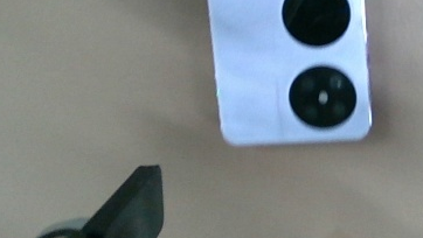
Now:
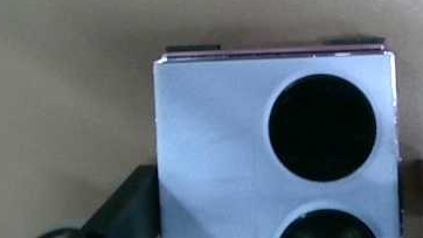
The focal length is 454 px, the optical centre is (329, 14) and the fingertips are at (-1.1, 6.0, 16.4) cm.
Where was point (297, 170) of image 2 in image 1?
[301, 41]
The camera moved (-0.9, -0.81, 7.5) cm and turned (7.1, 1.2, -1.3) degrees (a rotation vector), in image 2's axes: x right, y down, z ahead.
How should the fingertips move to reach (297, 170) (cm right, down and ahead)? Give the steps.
Same point in image 1: (301, 41)
Lens distortion: small
Corrected for the turn = (301, 41) rotated by (-7.1, -1.2, 1.3) degrees = (290, 97)
Disparity in y = 97 - 170 = -73 px
Pixels from centre = 97 - 14 = 83 px
Depth = (focal length * move down - pixels from centre * move ahead) / disparity = (454 * (-0.81) - 83 * 7.5) / (-73) = (-367.74 - 622.5) / (-73) = -990.24 / (-73) = 13.6 cm
Right of the camera = (x - centre x) * depth / focal length = (297 - 329) * 13.6 / 454 = -1.0 cm
Down from the camera = (y - centre y) * depth / focal length = (170 - 14) * 13.6 / 454 = 4.7 cm
From the fingertips = (right, down, depth) - fingertips = (-1.0, 4.7, 13.6) - (-1.1, 6.0, 16.4) = (0.1, -1.3, -2.8) cm
Would the fingertips close on that exact spot? maybe
